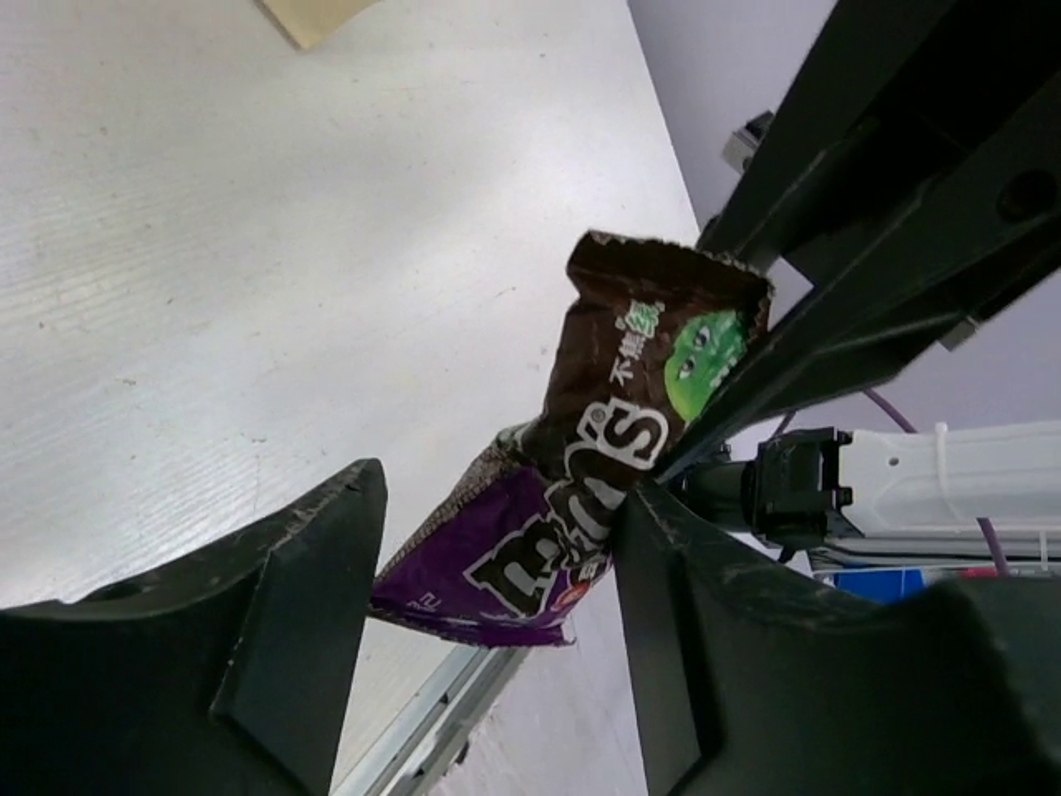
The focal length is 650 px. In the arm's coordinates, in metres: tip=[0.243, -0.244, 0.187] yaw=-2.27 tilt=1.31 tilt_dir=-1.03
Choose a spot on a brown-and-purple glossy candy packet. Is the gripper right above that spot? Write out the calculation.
Brown-and-purple glossy candy packet: pixel (597, 473)
Where the gripper would land: (494, 477)
Offset right in the image ~ -0.005 m, ignoring height (the point only appears right of the landing spot because of the viewpoint)
Offset up in the image ~ -0.003 m
Image right, in the arm's axes = (cos(yaw), sin(yaw)) = (cos(-2.27), sin(-2.27)) = (-0.644, -0.765)
Image up, in the arm's axes = (-sin(yaw), cos(yaw)) = (0.765, -0.644)
Move = offset right * image right + offset up * image up = -0.005 * (-0.644, -0.765) + (-0.003) * (0.765, -0.644) = (0.001, 0.006) m
Target = tip + move = (0.243, -0.244) + (0.001, 0.006) = (0.244, -0.238) m
Distance to move = sqrt(0.001**2 + 0.006**2) = 0.006 m
Lined up (within 0.02 m)? 0.006 < 0.02, so yes
